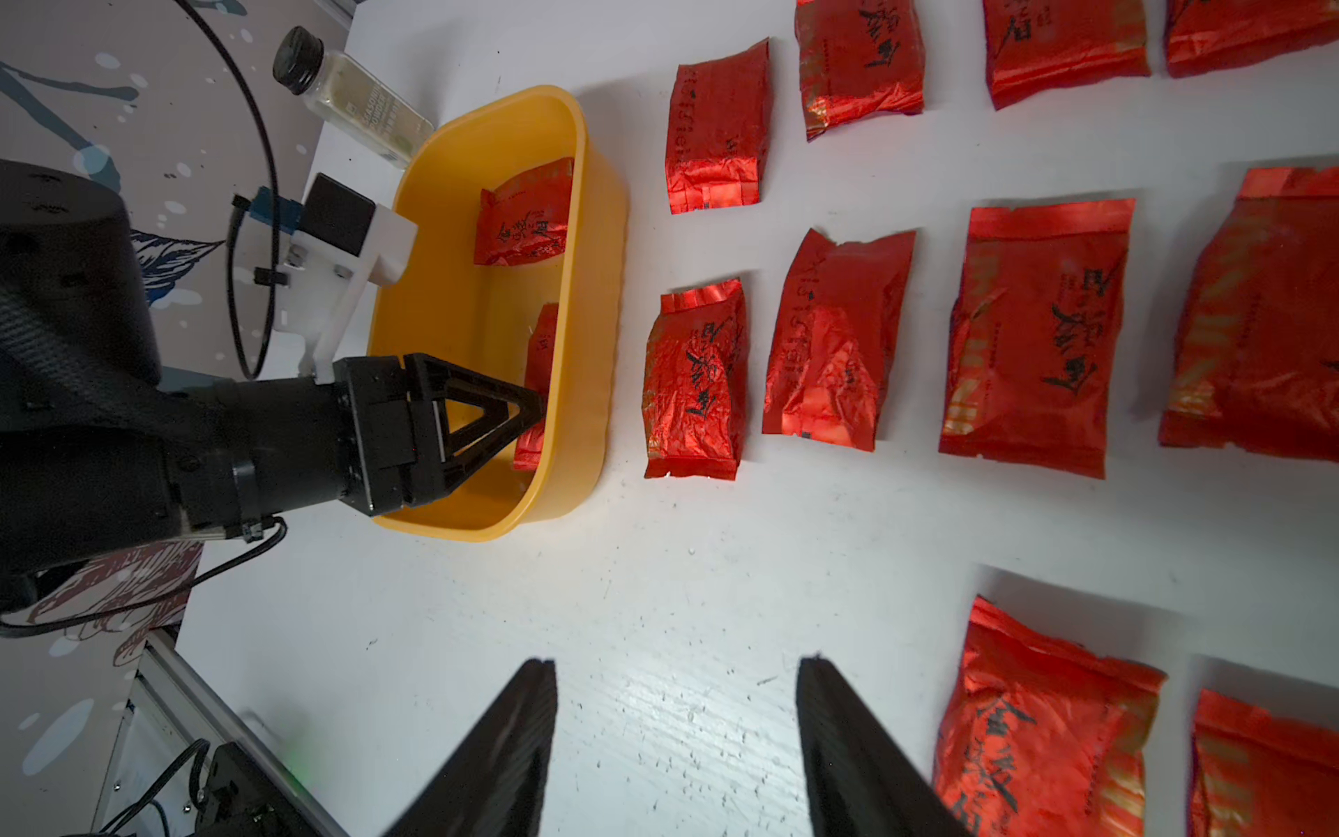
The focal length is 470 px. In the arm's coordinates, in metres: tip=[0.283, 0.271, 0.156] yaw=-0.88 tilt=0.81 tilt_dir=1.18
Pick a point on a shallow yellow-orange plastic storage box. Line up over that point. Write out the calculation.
Shallow yellow-orange plastic storage box: at (457, 312)
Where the gripper would land: (809, 598)
Gap right in the picture ≈ -0.233 m
Gap up in the picture ≈ 0.170 m
Picture right, in the arm's axes = (cos(yaw), sin(yaw)) = (cos(-0.88), sin(-0.88)) = (0.637, -0.771)
Picture up, in the arm's axes = (-sin(yaw), cos(yaw)) = (0.771, 0.637)
Move = gap right × picture right + gap up × picture up = -0.233 × (0.637, -0.771) + 0.170 × (0.771, 0.637) = (-0.017, 0.288) m
Goal = tip + move = (0.283, 0.271) + (-0.017, 0.288) = (0.266, 0.559) m
Distance to move = √((-0.017)² + 0.288²) = 0.289 m
Lined up to begin with (within 0.02 m)? 0.289 ≥ 0.02, so no
